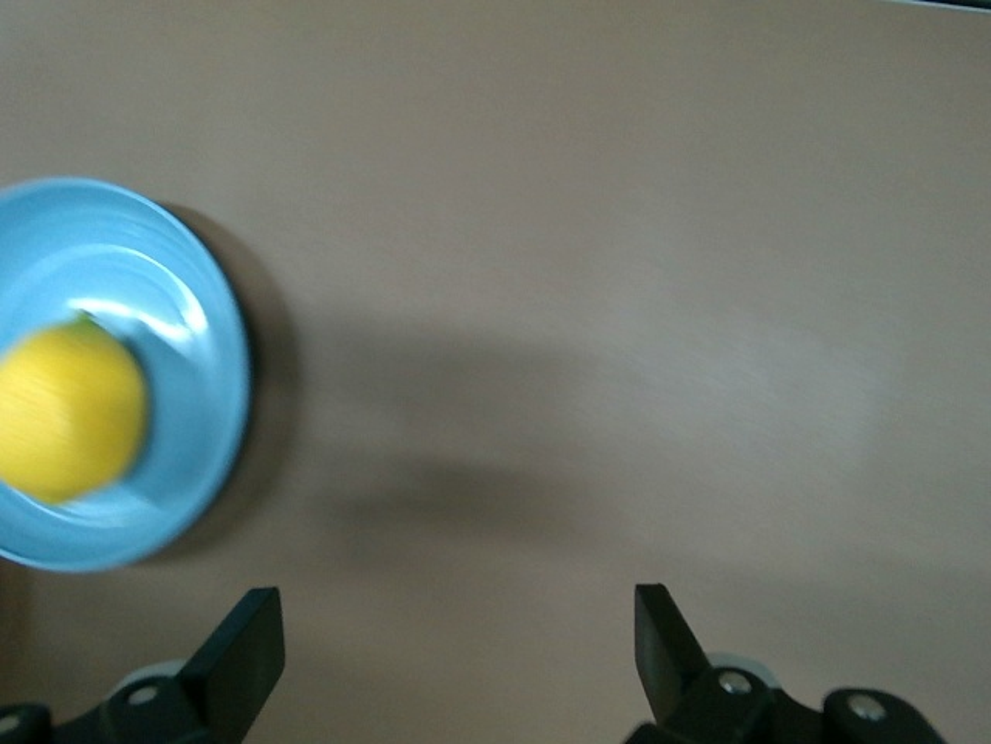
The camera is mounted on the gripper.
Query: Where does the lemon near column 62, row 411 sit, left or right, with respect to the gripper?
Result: left
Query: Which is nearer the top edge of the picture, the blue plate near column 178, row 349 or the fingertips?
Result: the blue plate near column 178, row 349
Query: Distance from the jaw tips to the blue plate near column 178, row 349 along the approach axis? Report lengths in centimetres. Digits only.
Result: 16.1
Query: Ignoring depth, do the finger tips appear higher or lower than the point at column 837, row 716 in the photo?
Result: higher
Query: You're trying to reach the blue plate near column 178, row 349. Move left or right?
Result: left
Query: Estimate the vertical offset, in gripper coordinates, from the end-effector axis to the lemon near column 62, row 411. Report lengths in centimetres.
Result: 3.2 up
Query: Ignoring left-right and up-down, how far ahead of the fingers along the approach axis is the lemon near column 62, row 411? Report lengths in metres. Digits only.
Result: 0.105
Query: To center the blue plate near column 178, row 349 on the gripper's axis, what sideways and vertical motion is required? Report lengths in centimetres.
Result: 15.7 to the left, then 5.5 up
